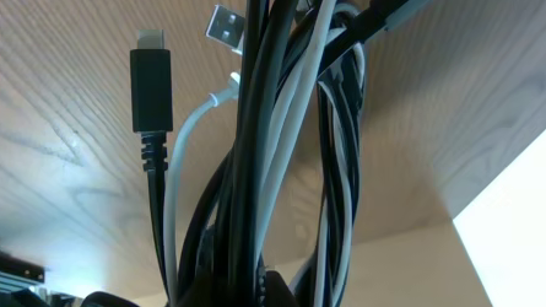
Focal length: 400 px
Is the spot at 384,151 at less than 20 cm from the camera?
No.
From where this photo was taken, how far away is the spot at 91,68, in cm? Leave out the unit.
25.3
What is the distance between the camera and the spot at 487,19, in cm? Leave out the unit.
31.3
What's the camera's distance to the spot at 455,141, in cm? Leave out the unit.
51.6
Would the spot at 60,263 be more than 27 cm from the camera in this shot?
Yes.
